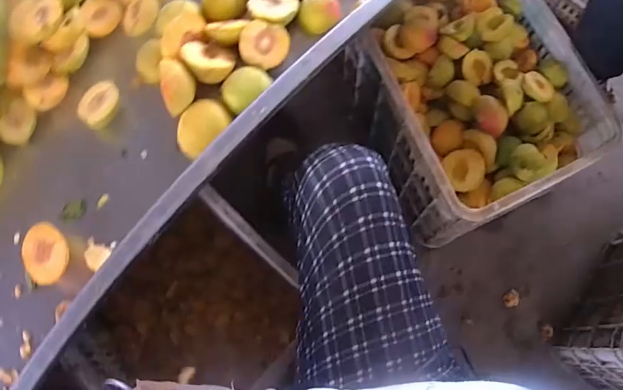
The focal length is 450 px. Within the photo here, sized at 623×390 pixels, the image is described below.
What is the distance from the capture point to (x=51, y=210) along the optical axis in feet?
1.61

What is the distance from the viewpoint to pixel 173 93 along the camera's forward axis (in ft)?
1.52

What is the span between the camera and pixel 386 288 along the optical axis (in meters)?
0.42

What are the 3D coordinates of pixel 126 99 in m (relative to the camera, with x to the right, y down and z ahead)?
(-0.243, -0.113, 0.529)

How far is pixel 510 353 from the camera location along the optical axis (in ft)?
2.55

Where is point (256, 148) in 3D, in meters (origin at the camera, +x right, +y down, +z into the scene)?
(-0.108, -0.087, 0.853)

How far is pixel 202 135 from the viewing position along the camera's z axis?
49.4cm

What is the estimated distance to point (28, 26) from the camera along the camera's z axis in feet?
1.49

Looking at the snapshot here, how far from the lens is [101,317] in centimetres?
69.9

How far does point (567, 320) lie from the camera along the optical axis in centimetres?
78.0

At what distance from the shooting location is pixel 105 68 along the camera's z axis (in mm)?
552

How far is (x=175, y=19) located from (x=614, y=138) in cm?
69.6

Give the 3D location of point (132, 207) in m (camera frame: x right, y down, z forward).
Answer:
(-0.214, 0.018, 0.495)
